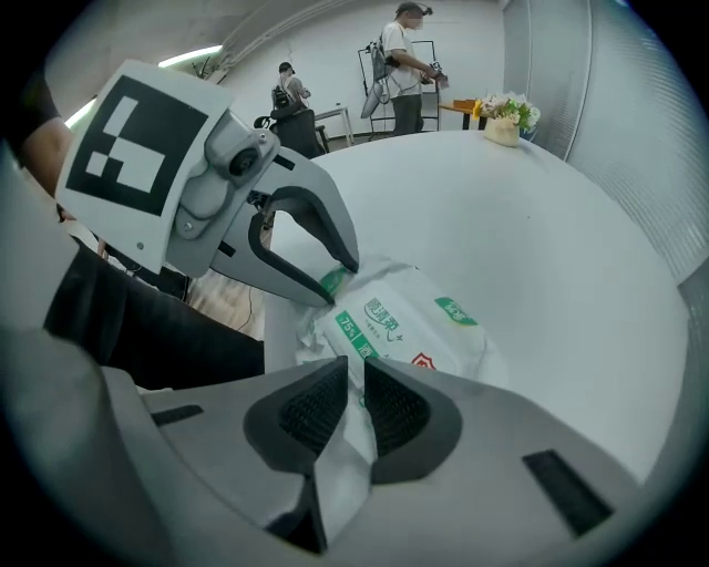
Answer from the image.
| z offset the point at column 424, row 140 from the point at column 227, row 197 | 0.340 meters |
| real distance the point at column 424, row 140 to the point at column 312, row 341 | 0.625 meters |
| range the point at column 445, row 176 to the point at column 328, row 289 | 0.323 meters |
